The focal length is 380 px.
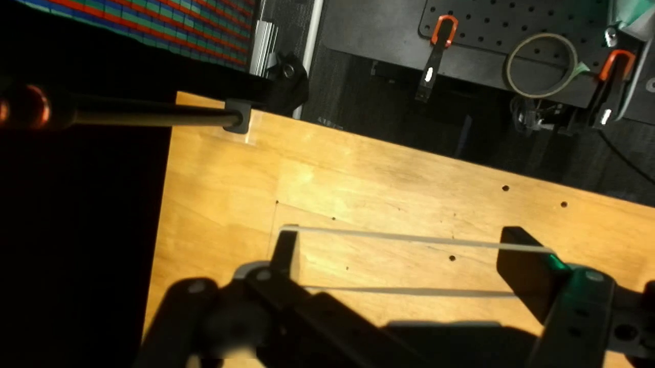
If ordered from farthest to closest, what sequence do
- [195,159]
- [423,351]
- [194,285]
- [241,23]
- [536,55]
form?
[241,23] → [195,159] → [536,55] → [194,285] → [423,351]

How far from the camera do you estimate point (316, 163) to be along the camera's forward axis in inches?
25.12

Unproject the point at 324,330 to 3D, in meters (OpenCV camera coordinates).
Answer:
(-0.001, 0.032, 0.084)

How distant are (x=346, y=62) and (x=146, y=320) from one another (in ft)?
3.637

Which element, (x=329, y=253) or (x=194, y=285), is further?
(x=329, y=253)

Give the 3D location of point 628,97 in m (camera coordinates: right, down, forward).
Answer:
(0.404, -0.120, 0.508)

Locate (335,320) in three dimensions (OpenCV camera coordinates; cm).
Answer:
(0.1, 3.1, 8.8)

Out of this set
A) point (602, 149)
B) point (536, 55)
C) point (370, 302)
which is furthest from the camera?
point (602, 149)

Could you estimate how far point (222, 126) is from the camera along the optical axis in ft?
2.141

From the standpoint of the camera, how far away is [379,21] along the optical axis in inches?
23.95

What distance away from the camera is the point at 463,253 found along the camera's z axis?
0.578m

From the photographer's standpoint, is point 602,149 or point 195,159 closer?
point 195,159

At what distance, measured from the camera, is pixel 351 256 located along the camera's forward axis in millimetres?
623

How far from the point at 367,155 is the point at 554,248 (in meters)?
0.315

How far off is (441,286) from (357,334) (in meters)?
0.553

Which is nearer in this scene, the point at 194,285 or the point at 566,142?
the point at 194,285

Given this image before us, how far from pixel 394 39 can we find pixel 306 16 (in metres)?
1.011

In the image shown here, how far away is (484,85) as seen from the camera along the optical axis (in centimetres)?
58.1

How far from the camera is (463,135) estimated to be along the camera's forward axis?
4.500 ft

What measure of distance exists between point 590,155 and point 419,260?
102.8 centimetres

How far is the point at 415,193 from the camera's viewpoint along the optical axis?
602mm

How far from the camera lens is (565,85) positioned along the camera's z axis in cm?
54.1

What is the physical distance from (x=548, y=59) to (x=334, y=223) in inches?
15.78
